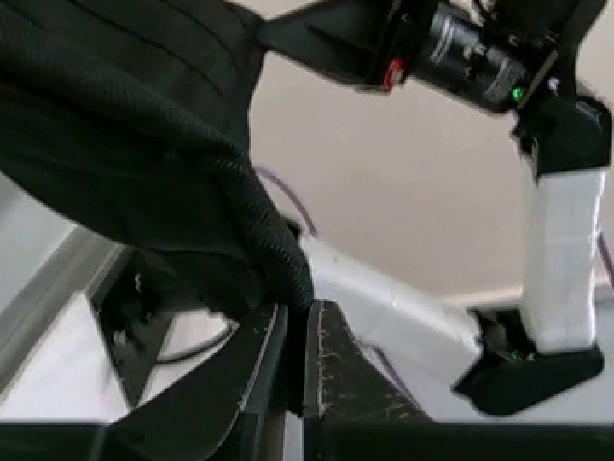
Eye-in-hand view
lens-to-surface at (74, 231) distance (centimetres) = 51.2
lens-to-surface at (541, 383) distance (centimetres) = 61.3
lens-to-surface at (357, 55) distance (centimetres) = 45.8
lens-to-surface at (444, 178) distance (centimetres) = 90.3
